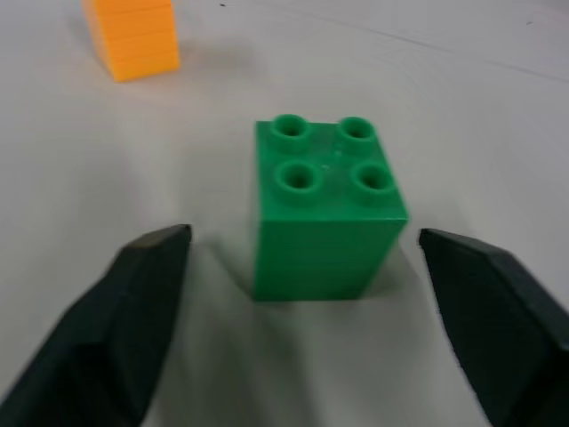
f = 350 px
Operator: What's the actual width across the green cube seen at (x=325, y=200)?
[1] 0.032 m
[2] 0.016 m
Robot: 1
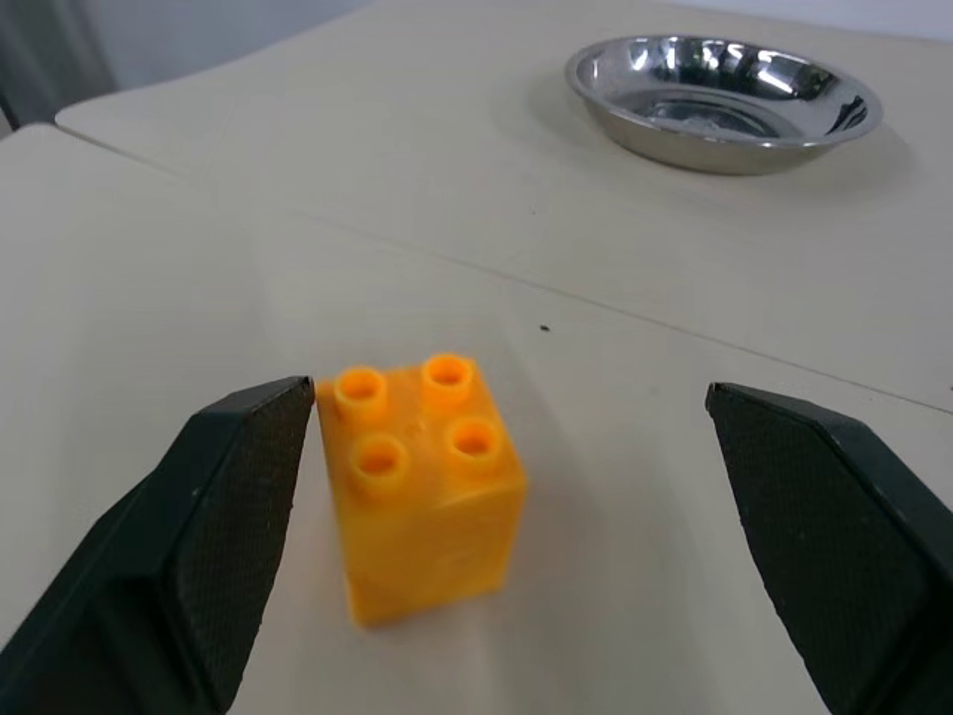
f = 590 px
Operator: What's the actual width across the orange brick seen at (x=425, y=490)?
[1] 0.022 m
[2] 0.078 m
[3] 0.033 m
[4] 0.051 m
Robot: 3
